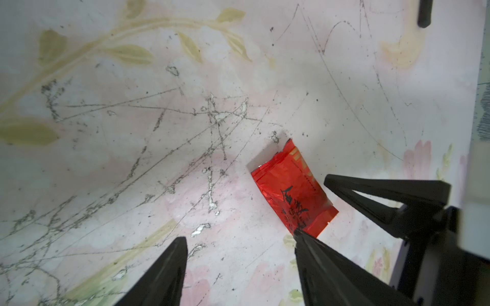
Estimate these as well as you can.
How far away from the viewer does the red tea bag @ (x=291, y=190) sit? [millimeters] 164 millimeters
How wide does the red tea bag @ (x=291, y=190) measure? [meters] 0.050 meters
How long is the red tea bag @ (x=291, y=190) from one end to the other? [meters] 0.085 meters
